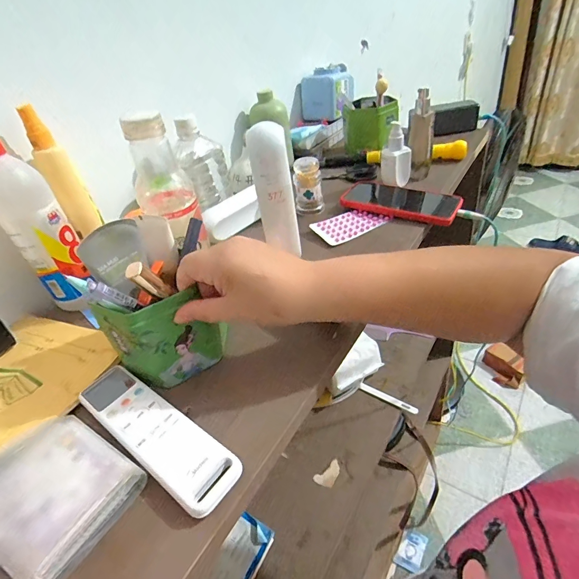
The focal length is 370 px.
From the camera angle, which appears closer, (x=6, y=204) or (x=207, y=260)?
(x=207, y=260)

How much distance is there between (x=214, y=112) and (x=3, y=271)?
1.459ft

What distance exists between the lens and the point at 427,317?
0.315 m

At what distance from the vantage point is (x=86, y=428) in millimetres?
298

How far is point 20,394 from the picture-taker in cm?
35.3

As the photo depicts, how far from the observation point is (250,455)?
282 mm

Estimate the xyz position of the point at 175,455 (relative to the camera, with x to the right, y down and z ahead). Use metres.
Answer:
(-0.084, 0.123, 0.271)

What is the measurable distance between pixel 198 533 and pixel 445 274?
26.5 centimetres

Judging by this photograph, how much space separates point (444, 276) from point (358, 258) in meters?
0.071

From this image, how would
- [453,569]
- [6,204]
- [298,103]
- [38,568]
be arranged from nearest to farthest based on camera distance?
[38,568], [453,569], [6,204], [298,103]

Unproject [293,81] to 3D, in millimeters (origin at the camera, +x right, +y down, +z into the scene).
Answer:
(10, -477, 839)

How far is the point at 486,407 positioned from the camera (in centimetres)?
149.4

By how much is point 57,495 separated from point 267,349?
0.194m

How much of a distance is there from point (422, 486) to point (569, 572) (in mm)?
1310

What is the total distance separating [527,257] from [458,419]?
139.9cm

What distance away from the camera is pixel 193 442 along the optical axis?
279 millimetres

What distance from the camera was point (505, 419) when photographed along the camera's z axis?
144.8 cm

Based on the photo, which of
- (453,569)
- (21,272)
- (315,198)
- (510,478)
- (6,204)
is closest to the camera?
(453,569)

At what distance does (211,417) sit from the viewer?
12.05 inches

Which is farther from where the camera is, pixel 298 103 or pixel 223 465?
pixel 298 103

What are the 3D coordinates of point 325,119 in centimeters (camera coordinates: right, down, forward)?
(8.1, -38.7, 83.2)

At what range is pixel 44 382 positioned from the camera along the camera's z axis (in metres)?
0.362

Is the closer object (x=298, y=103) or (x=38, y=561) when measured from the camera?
(x=38, y=561)
